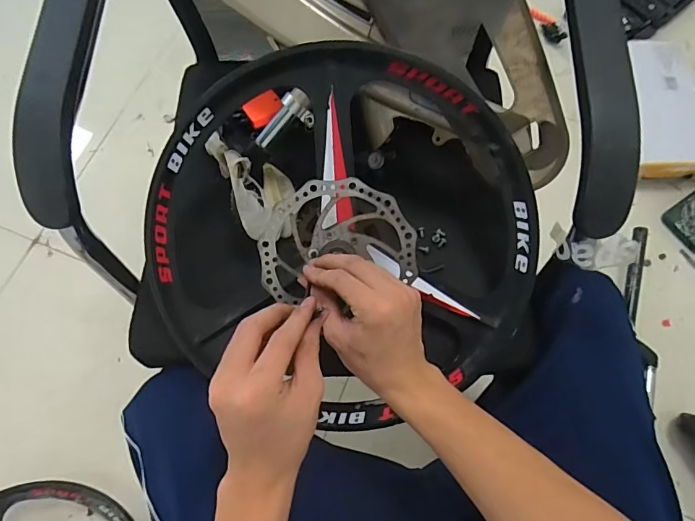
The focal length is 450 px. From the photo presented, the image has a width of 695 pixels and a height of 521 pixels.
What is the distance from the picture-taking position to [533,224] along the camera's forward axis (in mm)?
466

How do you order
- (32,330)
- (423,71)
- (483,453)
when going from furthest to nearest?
(32,330)
(423,71)
(483,453)

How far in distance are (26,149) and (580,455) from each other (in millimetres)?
618

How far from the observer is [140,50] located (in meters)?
1.22

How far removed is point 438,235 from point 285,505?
34.8 centimetres

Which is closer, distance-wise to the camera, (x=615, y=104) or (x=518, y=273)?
(x=615, y=104)

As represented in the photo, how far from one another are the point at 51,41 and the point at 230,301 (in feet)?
1.01

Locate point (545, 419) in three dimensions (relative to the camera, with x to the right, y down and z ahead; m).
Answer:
(0.225, 0.182, 0.509)

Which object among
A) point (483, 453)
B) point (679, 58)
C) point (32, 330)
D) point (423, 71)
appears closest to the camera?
point (483, 453)

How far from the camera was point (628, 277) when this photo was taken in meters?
0.95

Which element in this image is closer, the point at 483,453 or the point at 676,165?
the point at 483,453

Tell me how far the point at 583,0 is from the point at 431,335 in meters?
0.36

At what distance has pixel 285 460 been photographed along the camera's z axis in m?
0.31

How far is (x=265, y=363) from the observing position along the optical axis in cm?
29.3

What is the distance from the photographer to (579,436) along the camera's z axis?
0.49 meters

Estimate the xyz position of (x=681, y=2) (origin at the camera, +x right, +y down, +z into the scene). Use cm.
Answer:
(90.5, -69.8, 120.8)

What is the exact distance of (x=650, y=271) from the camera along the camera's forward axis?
3.300 feet

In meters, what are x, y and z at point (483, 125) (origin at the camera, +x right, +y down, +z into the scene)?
(0.137, -0.137, 0.451)

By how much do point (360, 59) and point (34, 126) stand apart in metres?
0.30

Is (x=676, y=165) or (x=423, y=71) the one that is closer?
(x=423, y=71)

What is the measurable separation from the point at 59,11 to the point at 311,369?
0.40 m

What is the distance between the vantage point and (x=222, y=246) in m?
0.55

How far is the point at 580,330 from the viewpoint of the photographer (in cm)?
51.8
